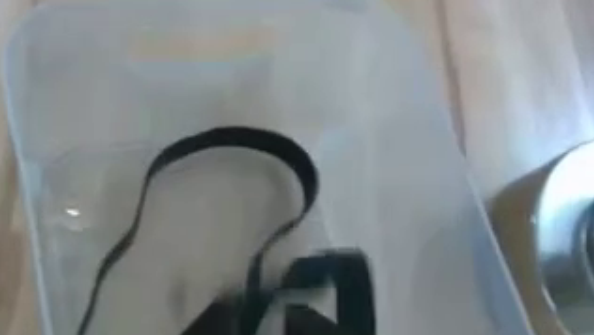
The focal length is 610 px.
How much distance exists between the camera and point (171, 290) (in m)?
0.235

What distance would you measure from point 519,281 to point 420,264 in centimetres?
4.2

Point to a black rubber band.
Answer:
[218,153]

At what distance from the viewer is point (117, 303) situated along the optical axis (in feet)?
0.736

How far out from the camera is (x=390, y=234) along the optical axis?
284 mm

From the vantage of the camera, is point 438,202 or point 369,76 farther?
point 369,76

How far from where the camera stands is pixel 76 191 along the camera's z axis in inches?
9.44

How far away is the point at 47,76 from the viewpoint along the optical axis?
25.9 cm

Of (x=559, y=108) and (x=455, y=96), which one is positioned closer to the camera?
(x=455, y=96)

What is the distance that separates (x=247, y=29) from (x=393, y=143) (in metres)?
0.091

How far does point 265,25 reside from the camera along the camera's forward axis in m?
0.314

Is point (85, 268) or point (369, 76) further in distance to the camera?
point (369, 76)

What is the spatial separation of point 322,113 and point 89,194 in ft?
0.388

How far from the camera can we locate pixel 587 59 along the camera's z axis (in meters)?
0.385

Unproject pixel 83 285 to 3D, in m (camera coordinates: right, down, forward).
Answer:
(-0.082, 0.045, 0.223)

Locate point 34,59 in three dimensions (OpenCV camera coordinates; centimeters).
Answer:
(-11.5, -4.8, 26.1)

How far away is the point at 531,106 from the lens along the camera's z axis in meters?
0.352

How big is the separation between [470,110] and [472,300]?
103 millimetres
